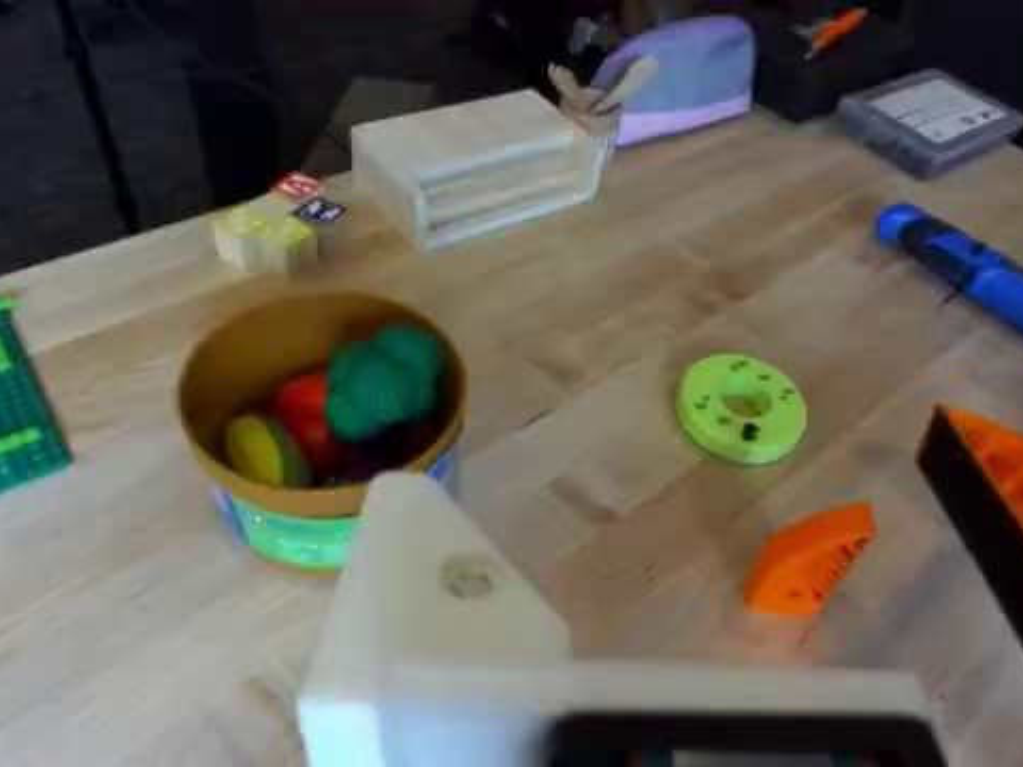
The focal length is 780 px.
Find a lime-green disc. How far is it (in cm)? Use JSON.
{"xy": [740, 405], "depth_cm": 54.5}
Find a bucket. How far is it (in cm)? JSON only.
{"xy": [282, 339], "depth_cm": 43.4}
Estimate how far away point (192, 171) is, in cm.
207.2
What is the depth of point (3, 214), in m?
1.894
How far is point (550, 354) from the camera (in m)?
0.566
